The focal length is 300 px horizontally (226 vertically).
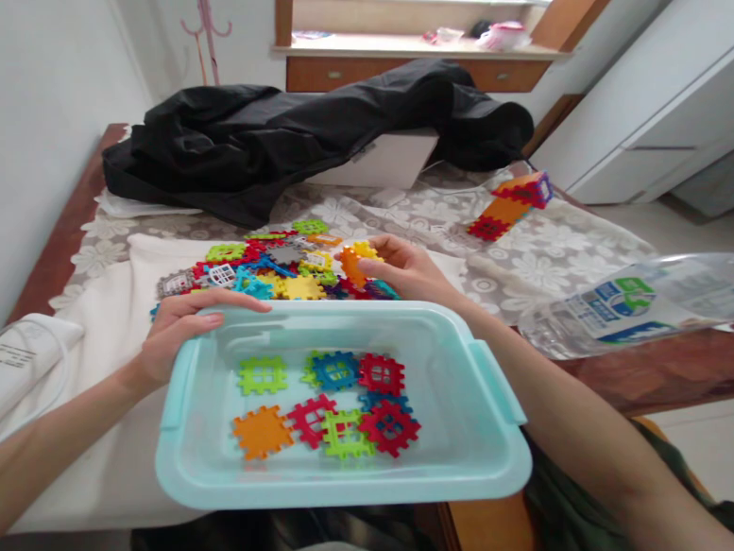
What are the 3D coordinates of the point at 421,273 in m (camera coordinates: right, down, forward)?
(0.053, -0.001, 0.332)

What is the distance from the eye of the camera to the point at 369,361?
13.68 inches

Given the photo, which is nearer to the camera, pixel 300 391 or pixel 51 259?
pixel 300 391

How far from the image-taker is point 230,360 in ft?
0.995

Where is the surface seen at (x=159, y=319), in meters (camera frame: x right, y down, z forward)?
(-0.172, 0.049, 0.217)

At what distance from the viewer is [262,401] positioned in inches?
11.43

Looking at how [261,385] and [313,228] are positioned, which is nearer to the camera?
[261,385]

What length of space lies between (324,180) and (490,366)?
547 millimetres

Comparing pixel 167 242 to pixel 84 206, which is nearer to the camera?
pixel 167 242

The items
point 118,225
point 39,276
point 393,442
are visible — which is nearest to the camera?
point 393,442

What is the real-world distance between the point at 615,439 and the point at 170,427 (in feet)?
1.179

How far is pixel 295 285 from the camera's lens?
36.2 centimetres

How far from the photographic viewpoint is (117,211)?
438 mm

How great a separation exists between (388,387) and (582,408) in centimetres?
16.4

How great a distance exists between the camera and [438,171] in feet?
2.452

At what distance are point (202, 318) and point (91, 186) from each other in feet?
1.810

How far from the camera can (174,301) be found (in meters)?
0.223

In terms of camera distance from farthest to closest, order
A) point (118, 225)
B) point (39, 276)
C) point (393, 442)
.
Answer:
point (118, 225) > point (39, 276) > point (393, 442)

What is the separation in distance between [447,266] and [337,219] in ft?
0.702

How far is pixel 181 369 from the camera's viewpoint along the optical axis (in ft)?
0.624

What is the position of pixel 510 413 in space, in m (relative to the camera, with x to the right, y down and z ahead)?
(0.098, 0.129, 0.233)

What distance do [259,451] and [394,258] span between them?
0.298 m

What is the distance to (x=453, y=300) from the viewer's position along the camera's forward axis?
337 mm
